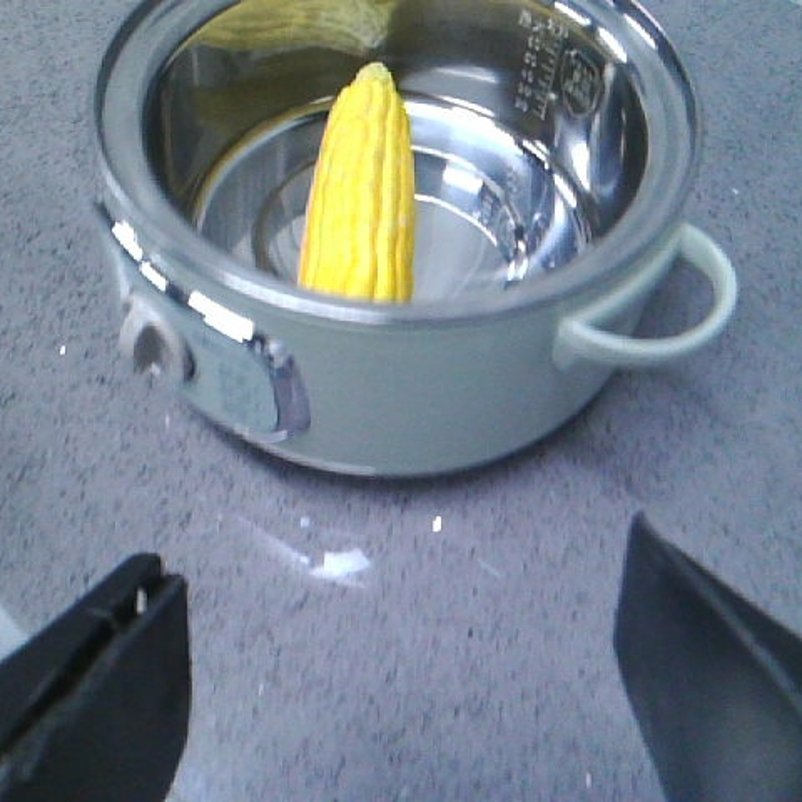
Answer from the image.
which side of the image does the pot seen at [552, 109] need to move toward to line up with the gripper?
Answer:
left
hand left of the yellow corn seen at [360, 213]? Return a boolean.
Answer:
False
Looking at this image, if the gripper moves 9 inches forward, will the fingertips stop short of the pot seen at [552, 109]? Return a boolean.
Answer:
True
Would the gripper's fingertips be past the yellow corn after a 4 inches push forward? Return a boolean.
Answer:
False
